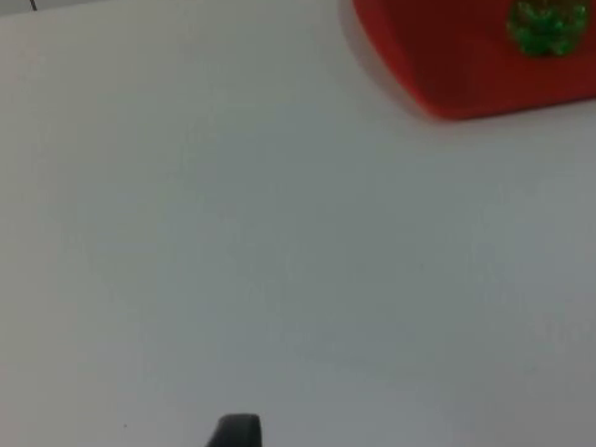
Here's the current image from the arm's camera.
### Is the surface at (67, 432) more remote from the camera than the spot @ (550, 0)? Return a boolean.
False

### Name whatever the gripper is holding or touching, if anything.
Nothing that can be seen.

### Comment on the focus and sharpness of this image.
The image is somewhat soft and slightly blurry, with little fine detail.

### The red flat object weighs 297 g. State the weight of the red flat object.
The red flat object weighs 297 g.

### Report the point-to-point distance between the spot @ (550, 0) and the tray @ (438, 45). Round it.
Approximately 0.10 metres.

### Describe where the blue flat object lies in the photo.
The flat object isn't blue but red, and it lies in the top right corner.

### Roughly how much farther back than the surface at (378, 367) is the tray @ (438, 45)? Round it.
I'd say 0.20 metres.

